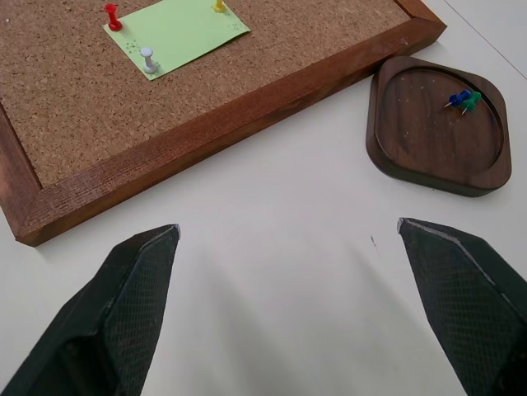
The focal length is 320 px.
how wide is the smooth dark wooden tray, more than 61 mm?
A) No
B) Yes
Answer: B
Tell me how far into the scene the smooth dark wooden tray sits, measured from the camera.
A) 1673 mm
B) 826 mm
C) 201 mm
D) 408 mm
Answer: C
